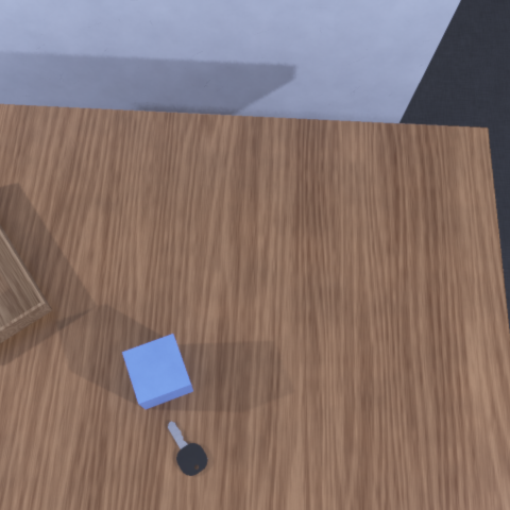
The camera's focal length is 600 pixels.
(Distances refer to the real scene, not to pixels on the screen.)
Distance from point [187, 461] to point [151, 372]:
8.8 cm
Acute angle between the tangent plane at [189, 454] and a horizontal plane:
0°
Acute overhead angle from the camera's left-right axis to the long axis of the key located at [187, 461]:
56°
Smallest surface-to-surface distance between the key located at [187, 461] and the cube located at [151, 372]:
1.8 cm
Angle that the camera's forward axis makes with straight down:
20°
